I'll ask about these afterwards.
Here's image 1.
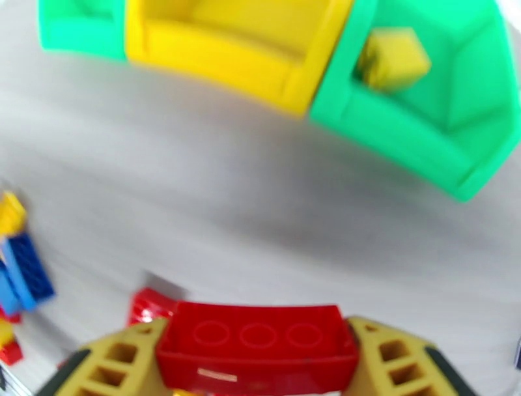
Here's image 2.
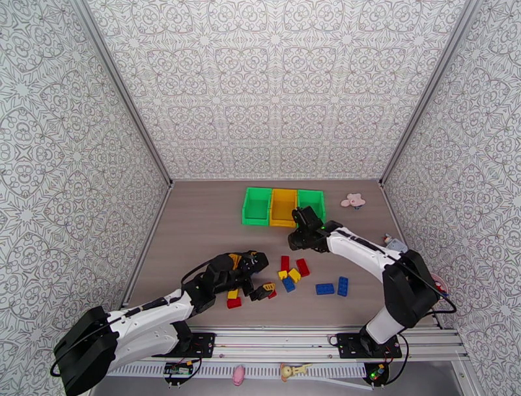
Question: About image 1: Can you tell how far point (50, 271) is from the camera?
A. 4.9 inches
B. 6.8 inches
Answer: B

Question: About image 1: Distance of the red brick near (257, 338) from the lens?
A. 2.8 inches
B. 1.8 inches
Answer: A

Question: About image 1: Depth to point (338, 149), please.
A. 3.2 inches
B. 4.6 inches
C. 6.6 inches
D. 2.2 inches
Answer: C

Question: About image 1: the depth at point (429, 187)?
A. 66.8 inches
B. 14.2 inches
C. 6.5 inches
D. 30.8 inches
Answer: C

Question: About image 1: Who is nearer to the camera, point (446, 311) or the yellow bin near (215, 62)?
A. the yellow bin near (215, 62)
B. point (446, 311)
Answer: A

